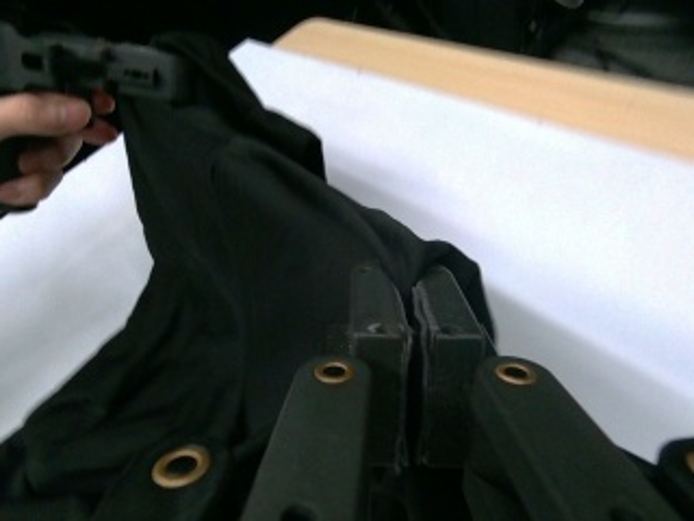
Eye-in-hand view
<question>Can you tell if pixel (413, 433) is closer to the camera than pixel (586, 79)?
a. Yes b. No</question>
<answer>a</answer>
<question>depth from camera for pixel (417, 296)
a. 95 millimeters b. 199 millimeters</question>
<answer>a</answer>
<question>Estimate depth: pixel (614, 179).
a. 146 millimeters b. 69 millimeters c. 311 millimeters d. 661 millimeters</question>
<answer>c</answer>
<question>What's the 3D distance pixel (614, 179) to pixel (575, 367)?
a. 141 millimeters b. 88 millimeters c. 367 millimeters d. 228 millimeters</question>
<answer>a</answer>
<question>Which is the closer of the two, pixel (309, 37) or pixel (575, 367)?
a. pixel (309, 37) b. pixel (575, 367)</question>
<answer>b</answer>
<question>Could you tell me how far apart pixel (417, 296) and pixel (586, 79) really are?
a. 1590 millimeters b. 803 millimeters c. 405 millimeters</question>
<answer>c</answer>
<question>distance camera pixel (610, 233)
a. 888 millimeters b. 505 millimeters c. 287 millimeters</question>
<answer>c</answer>
